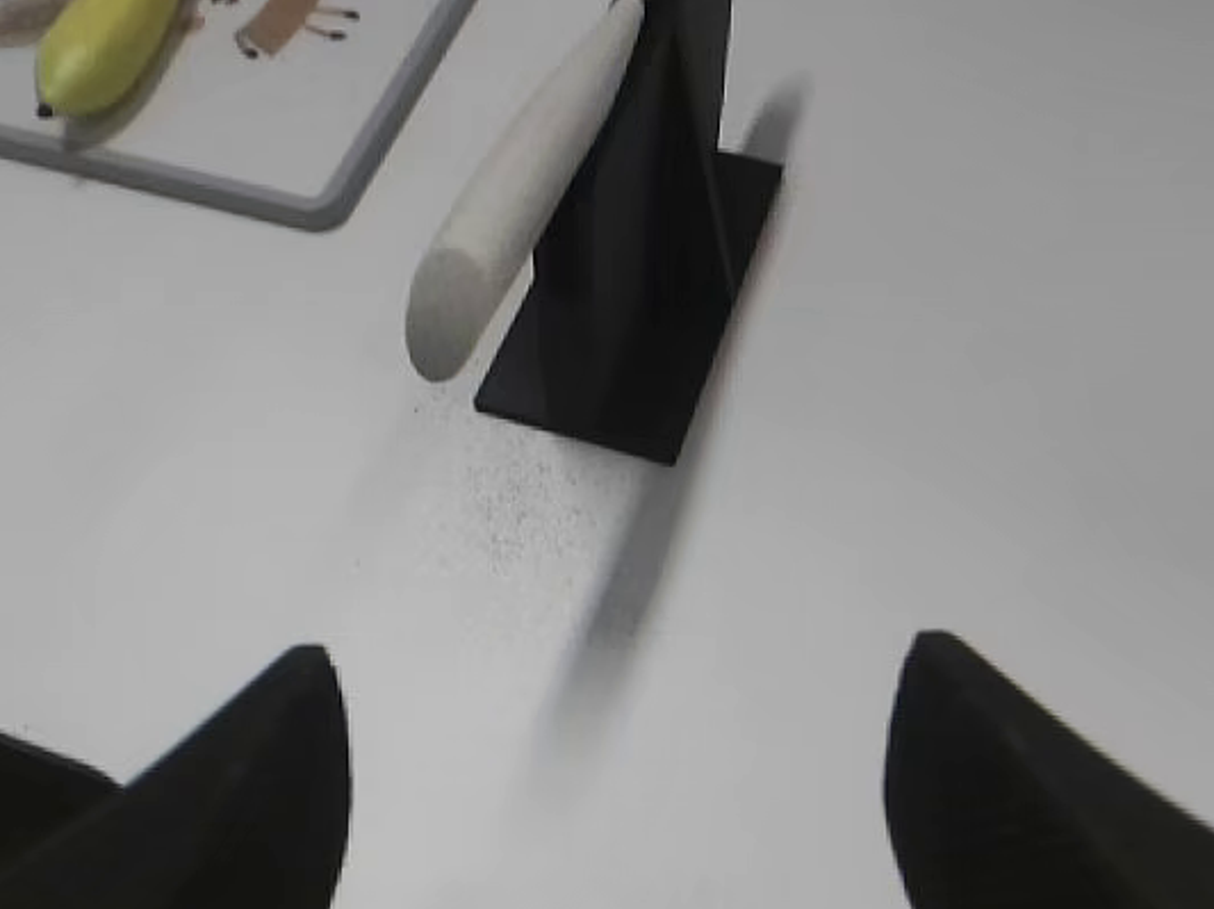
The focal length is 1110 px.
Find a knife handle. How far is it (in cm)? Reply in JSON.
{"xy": [499, 219], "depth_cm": 25.5}
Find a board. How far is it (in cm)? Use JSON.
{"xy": [281, 135], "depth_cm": 47.7}
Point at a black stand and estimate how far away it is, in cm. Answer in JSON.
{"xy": [645, 249], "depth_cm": 38.2}
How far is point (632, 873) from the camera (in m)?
0.32
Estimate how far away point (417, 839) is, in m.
0.33
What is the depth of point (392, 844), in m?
0.33
